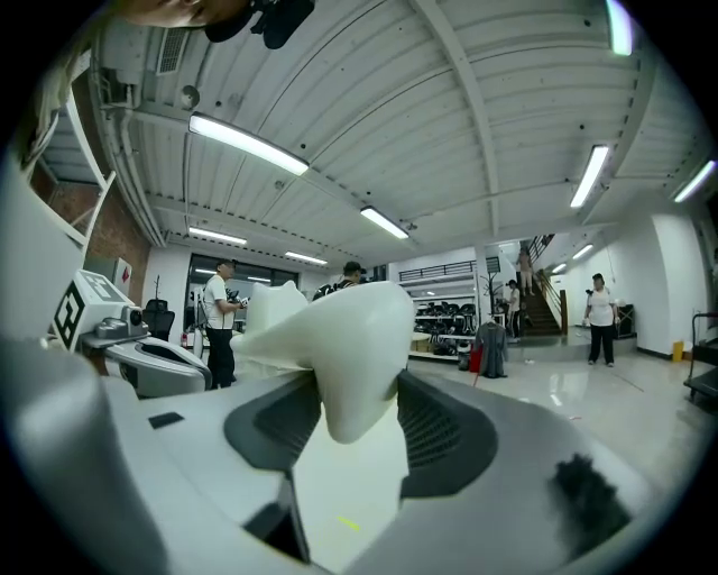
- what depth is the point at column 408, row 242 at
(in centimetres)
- 381.3 cm
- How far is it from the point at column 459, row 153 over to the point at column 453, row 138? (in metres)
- 0.231 m
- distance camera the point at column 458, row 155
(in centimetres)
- 154.4 cm
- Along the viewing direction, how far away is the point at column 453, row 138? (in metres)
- 1.340 m
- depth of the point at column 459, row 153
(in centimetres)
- 151.2 cm
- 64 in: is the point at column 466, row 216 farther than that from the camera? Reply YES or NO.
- YES
